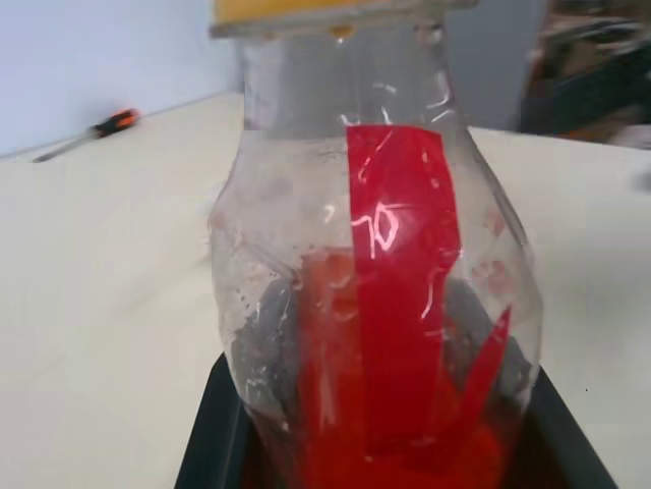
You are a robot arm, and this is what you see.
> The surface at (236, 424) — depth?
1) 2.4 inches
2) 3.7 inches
1) 2.4 inches
